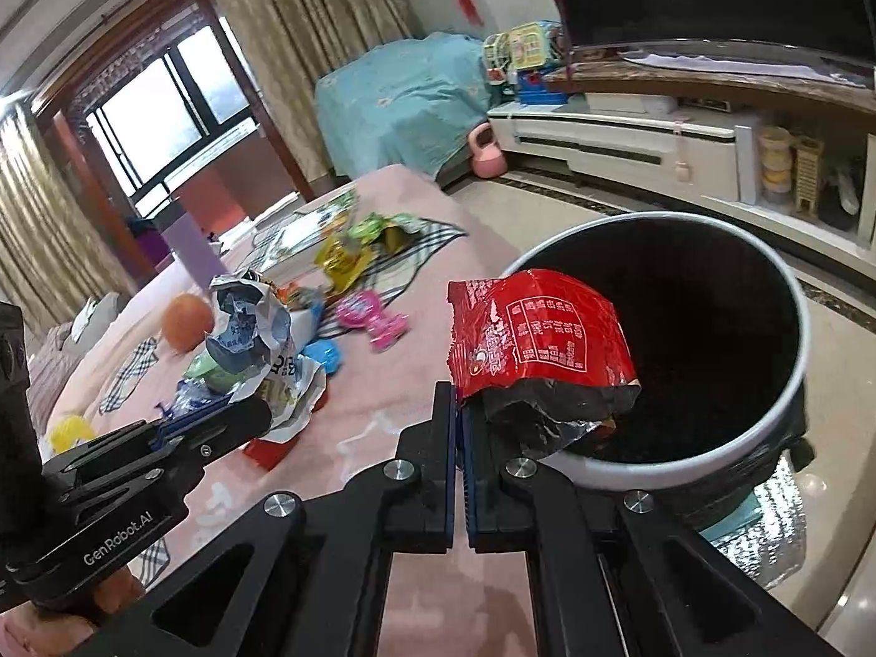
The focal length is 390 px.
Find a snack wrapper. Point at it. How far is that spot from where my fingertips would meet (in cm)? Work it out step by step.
Where the fingertips would meet: at (452, 398), depth ≈ 12.9 cm
Snack wrapper: at (538, 342), depth ≈ 10.6 cm
Ahead = object depth - fingertip depth = 10.6 - 12.9 = -2.3 cm
Right of the fingertips ≈ 2.4 cm
Down from the fingertips ≈ -2.2 cm
Straight-line distance = √(ahead² + right² + down²) = √((-2.3)² + 2.4² + (-2.2)²) = 4.0 cm
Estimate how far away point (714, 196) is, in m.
0.760
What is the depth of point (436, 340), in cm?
26.1
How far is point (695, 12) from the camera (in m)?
0.607
